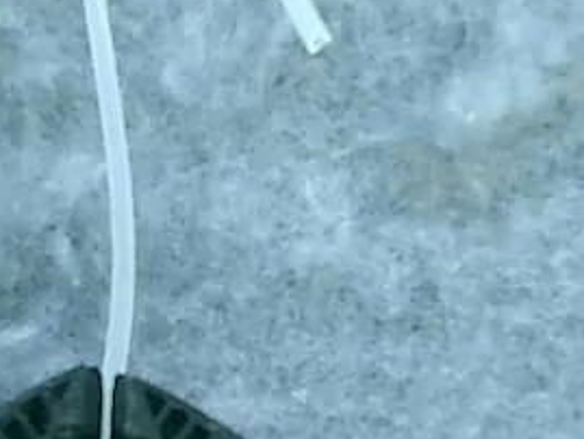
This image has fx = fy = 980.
The surface at (485, 316) sits fourteen centimetres from the camera.
The surface at (328, 379) sits thirteen centimetres from the camera.
The camera sees the surface at (548, 309) at a depth of fourteen centimetres.
Looking through the camera, the surface at (233, 385) is about thirteen centimetres away.
The surface at (548, 309) and the surface at (233, 385) are four centimetres apart.
The surface at (127, 155) is at a depth of fourteen centimetres.
The depth of the surface at (257, 318) is fourteen centimetres.
The image puts the surface at (437, 133) at a depth of fourteen centimetres.
